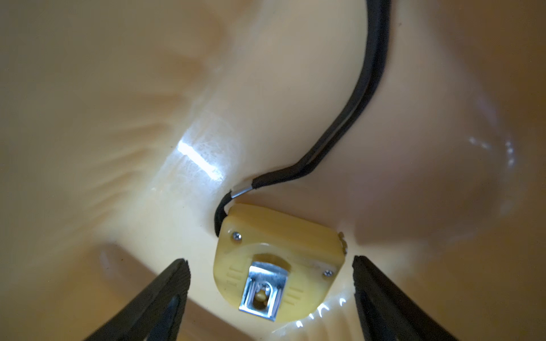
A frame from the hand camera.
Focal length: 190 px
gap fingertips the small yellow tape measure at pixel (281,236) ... 0.02 m
